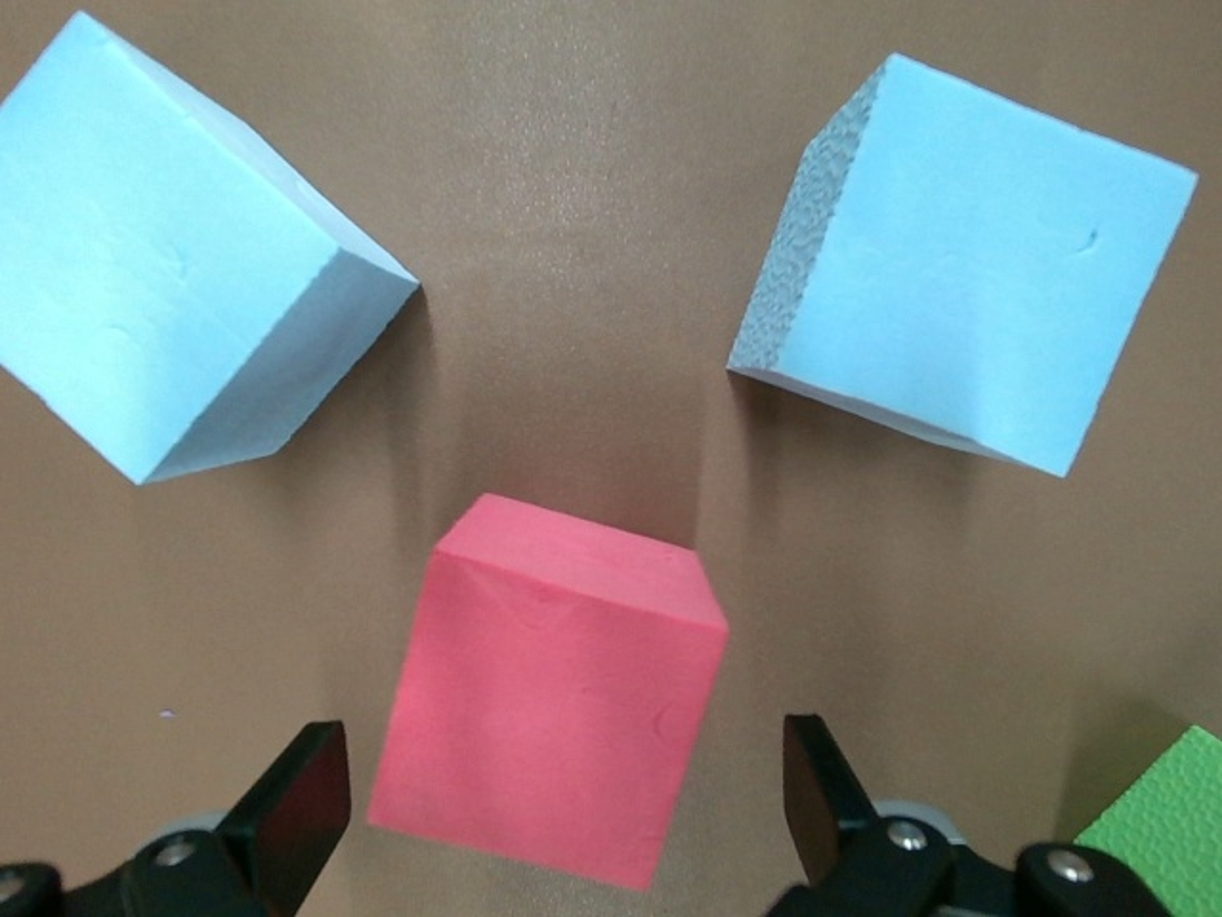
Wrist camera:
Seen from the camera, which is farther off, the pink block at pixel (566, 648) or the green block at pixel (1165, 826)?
green block
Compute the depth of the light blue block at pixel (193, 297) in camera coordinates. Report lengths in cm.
13.4
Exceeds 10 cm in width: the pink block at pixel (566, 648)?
Nope
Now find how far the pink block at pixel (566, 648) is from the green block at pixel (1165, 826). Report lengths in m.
0.178
